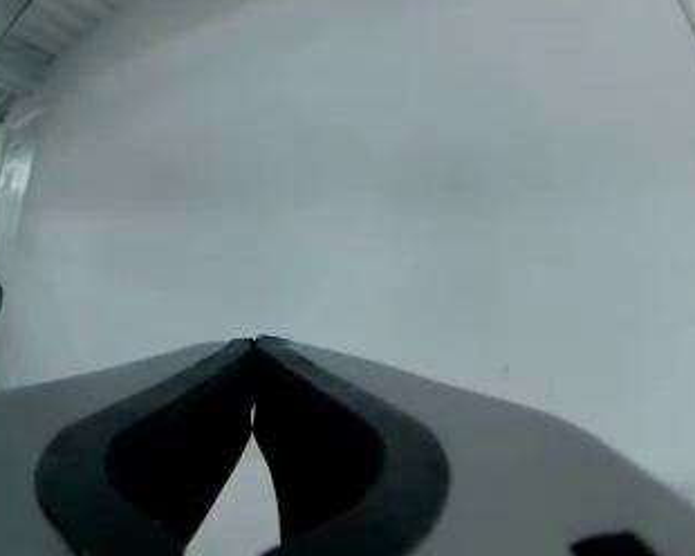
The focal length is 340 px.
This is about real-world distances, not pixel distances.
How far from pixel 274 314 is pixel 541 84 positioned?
3.101ft

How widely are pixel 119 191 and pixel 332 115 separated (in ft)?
3.684

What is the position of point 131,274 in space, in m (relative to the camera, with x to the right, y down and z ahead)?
(-0.882, 0.034, 1.260)

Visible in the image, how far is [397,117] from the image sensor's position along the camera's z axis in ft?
2.931

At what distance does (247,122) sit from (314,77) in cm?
29.8

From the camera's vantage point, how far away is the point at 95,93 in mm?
1604

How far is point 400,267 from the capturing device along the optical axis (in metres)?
0.877

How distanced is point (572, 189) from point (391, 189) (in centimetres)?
43.7

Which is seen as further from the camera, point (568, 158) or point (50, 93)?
point (50, 93)

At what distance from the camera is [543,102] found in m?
0.761

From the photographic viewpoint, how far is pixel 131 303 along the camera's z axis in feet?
4.078

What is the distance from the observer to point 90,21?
1689mm

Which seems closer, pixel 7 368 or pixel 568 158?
pixel 568 158

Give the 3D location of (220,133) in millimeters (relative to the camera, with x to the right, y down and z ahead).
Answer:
(-468, -531, 1135)

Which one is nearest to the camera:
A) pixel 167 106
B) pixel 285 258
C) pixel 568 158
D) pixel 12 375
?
pixel 568 158

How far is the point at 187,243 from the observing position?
1.149 metres

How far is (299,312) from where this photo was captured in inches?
37.94

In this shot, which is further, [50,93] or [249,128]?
[50,93]

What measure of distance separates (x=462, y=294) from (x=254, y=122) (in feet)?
2.824

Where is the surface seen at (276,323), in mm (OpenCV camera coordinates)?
(-195, 135, 987)

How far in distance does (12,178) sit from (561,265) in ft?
12.682

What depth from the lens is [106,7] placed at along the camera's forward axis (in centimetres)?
159.4

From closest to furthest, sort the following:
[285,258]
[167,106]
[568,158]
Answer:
[568,158] → [285,258] → [167,106]
